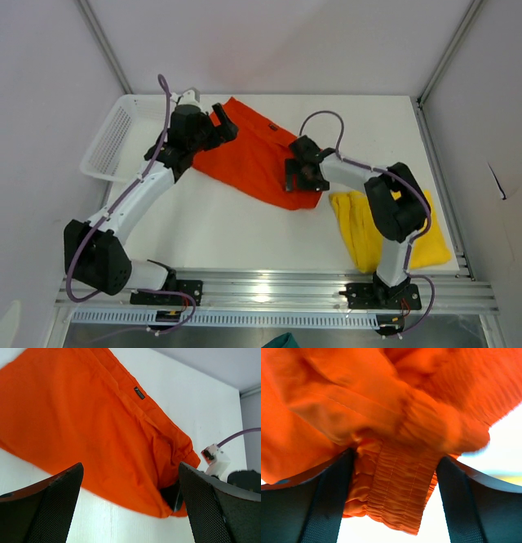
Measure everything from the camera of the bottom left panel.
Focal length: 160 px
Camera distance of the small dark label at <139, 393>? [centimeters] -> Approximately 42.8 cm
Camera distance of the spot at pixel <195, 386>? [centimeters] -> Approximately 57.9 cm
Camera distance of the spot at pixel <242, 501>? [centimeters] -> Approximately 6.4 cm
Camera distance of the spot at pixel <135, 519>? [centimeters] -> Approximately 39.3 cm
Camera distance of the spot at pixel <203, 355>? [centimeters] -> Approximately 53.1 cm
